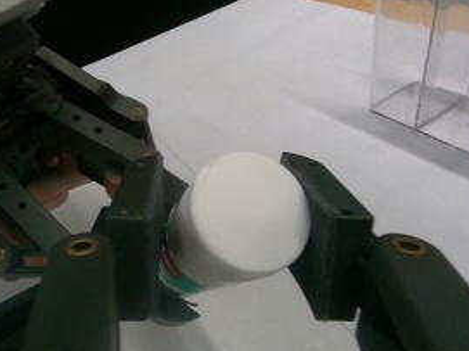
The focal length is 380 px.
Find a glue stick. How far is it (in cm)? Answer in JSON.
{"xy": [237, 227], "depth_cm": 7.7}
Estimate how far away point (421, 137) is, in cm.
26.2
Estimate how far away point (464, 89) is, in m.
0.22
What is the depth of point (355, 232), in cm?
7.3
